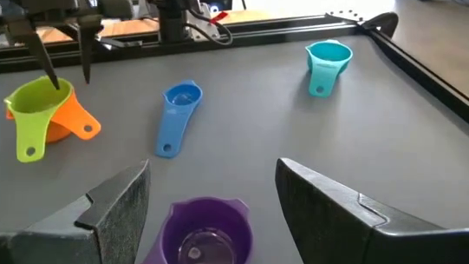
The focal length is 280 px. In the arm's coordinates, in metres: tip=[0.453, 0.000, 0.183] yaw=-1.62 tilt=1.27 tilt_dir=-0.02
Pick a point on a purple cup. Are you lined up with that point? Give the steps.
Purple cup: pixel (205, 240)
Where the gripper would land if it went straight down: below the picture
Offset right in the picture ≈ -0.012 m
Offset up in the picture ≈ 0.064 m
Picture right, in the arm's axes = (cos(yaw), sin(yaw)) = (cos(-1.62), sin(-1.62)) = (-0.049, -0.999)
Picture up, in the arm's axes = (-sin(yaw), cos(yaw)) = (0.999, -0.049)
Move = offset right · picture right + offset up · picture up = -0.012 · (-0.049, -0.999) + 0.064 · (0.999, -0.049) = (0.065, 0.009) m
Goal = tip + move = (0.453, 0.000) + (0.065, 0.009) = (0.518, 0.009) m
Distance to move = √(0.065² + 0.009²) = 0.066 m
Lined up (within 0.02 m)? 0.066 ≥ 0.02, so no
